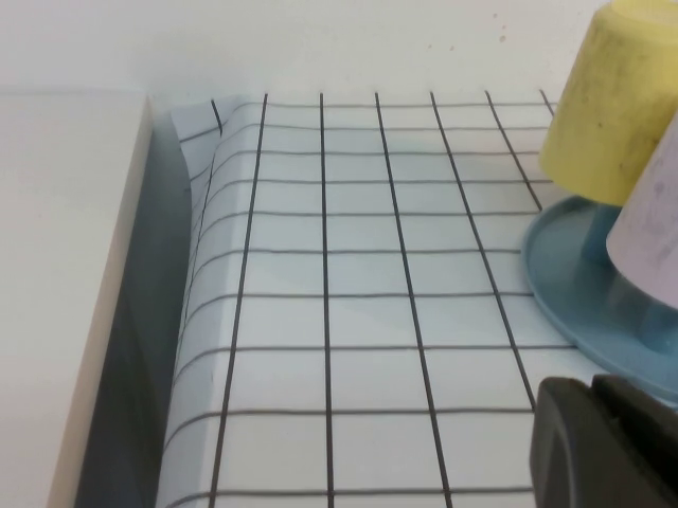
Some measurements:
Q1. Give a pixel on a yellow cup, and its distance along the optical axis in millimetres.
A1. (614, 102), 321 mm

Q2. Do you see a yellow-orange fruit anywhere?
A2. No

